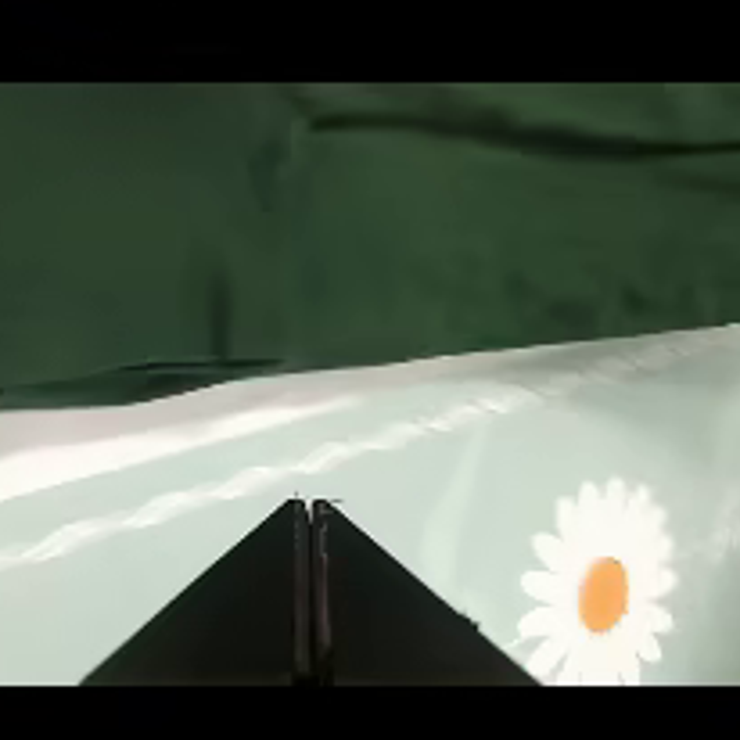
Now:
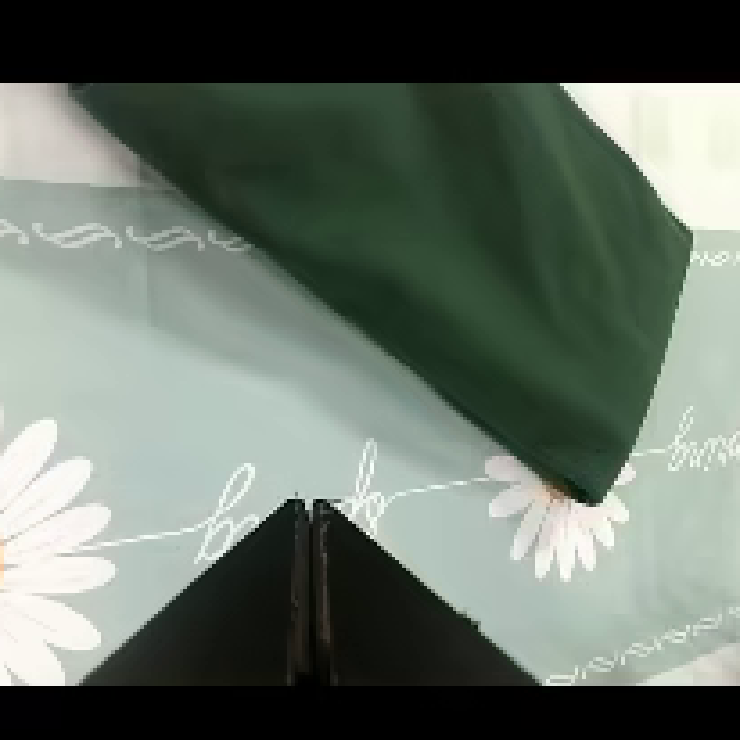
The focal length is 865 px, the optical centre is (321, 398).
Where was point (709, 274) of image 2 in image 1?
out of view
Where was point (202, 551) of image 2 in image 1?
out of view
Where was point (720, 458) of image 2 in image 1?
out of view
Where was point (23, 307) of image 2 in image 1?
[32, 631]
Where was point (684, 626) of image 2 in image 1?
out of view
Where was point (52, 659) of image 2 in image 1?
out of view
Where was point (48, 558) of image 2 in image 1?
out of view
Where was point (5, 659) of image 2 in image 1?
out of view
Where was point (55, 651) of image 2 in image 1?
out of view
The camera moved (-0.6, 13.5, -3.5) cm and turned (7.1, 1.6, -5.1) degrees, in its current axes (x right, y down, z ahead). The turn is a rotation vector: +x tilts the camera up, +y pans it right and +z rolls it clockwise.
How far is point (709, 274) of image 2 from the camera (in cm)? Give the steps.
In image 1: out of view, so can't triangulate
Depth ≈ 53.9 cm
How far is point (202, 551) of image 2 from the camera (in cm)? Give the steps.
In image 1: out of view, so can't triangulate
Depth ≈ 34.3 cm
